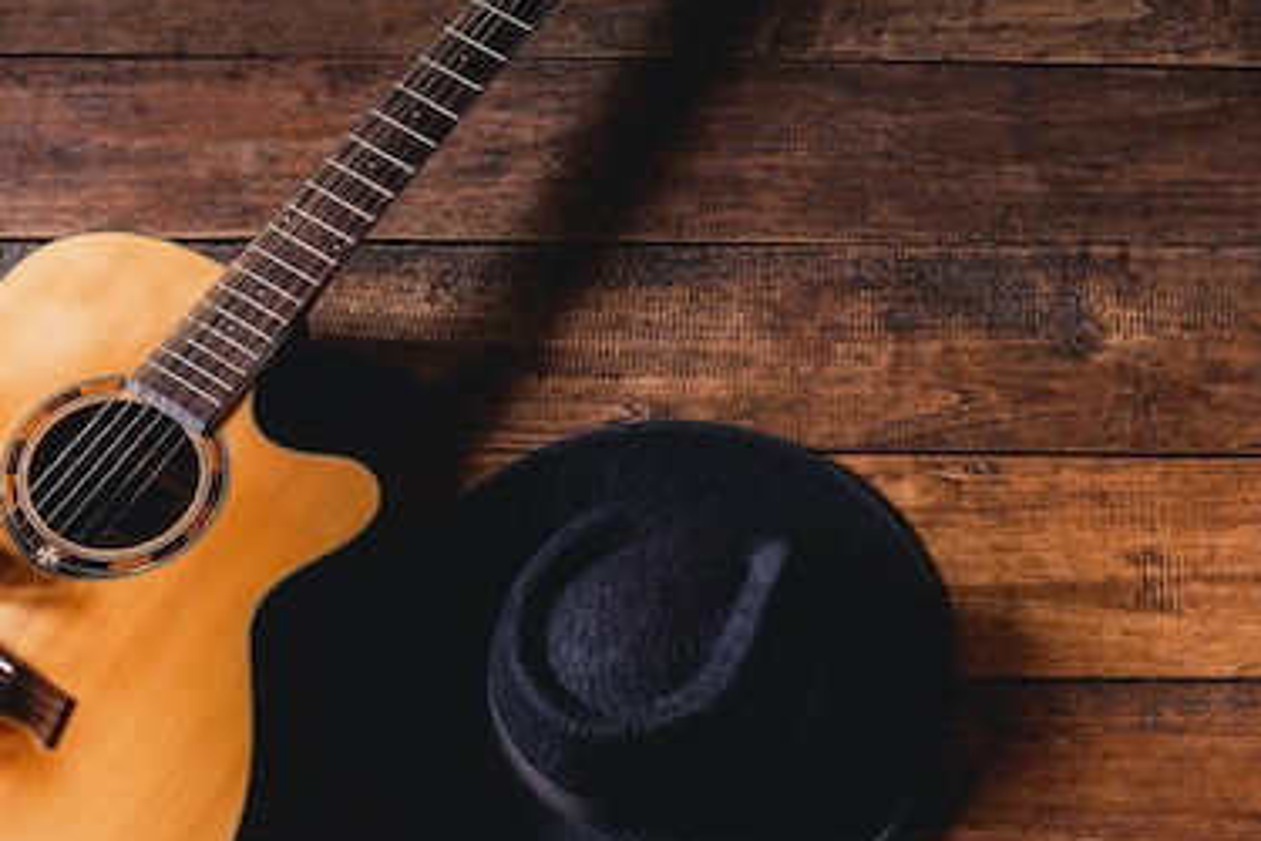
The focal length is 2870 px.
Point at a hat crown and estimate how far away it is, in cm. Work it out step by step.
Location: (654, 664)
Opposite edges: (512, 761), (798, 563)
Size in pixels = sqrt((798 - 512)^2 + (761 - 563)^2) = 348 px
True size ≈ 20.8 cm
Depth = focal length * true size / size in pixels = 2870 * 20.8 / 348 = 171.5 cm
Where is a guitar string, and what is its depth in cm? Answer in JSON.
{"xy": [432, 79], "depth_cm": 200.9}
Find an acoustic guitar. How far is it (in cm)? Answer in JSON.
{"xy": [18, 613], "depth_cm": 177.4}
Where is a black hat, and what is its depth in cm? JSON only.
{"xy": [684, 687], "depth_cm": 169.3}
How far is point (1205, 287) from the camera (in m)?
2.058
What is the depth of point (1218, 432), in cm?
200.9
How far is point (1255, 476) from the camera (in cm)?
199.5
